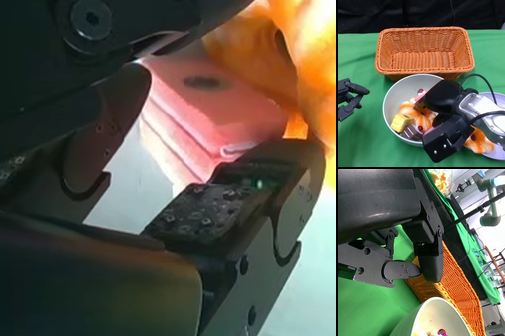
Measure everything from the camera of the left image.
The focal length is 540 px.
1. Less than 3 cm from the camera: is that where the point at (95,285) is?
No
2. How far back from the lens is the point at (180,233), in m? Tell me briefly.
The distance from the camera to the point at (180,233) is 0.105 m.
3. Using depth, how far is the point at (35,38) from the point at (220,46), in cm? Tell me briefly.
The point at (35,38) and the point at (220,46) are 10.4 cm apart.
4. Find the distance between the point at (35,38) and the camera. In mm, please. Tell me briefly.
From where the picture was taken, the point at (35,38) is about 78 mm away.
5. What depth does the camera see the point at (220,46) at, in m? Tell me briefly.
The point at (220,46) lies at roughly 0.173 m from the camera.
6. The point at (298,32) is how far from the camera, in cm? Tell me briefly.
The camera is separated from the point at (298,32) by 14.7 cm.
